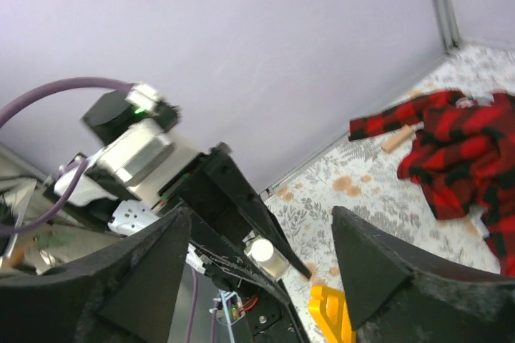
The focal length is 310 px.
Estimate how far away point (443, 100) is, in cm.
60.9
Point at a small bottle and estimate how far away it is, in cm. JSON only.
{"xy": [268, 257], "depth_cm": 21.6}
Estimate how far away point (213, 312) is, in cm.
66.9
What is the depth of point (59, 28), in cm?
59.0
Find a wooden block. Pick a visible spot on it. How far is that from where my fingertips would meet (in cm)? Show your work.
Where the fingertips would meet: at (260, 213), depth ≈ 14.9 cm
Wooden block: at (405, 132), depth ≈ 69.1 cm
Forward = object depth - fingertip depth = 69.1 - 14.9 = 54.2 cm
Right of the fingertips ≈ 32.2 cm
Down from the fingertips ≈ -11.4 cm
Total distance = sqrt(forward^2 + right^2 + down^2) = sqrt(54.2^2 + 32.2^2 + (-11.4)^2) = 64.1 cm
